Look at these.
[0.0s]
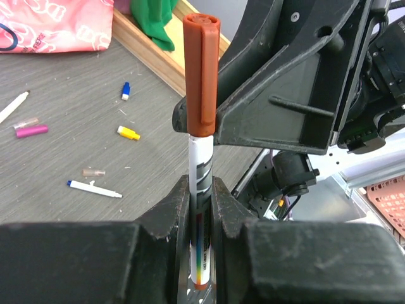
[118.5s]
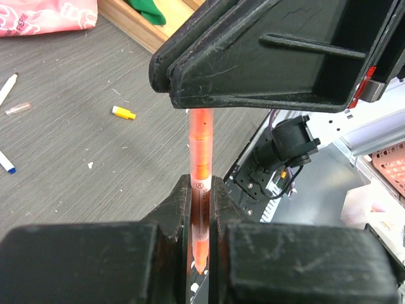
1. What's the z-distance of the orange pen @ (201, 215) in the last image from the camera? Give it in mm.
124
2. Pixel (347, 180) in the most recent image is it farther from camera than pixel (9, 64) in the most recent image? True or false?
true
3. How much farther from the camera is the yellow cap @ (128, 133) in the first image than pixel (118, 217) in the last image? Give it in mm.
66
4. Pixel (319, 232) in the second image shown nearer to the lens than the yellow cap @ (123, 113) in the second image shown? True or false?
true
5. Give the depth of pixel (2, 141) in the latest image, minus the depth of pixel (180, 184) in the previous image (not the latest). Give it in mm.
225
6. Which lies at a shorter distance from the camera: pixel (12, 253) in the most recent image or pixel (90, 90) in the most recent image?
pixel (12, 253) in the most recent image
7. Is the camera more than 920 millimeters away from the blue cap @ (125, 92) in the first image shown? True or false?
false
